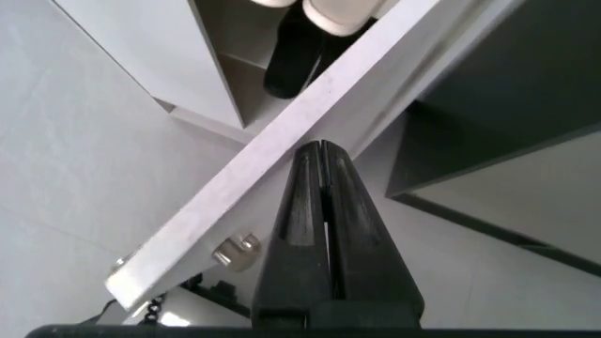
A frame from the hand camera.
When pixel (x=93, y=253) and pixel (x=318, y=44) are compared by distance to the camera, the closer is pixel (x=318, y=44).
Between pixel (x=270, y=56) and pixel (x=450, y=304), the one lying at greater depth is pixel (x=450, y=304).
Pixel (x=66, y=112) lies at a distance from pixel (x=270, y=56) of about 76 cm.
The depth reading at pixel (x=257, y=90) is 83 cm.
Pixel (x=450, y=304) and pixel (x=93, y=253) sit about 108 cm from each other.
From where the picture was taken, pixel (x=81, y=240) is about 92 cm away.
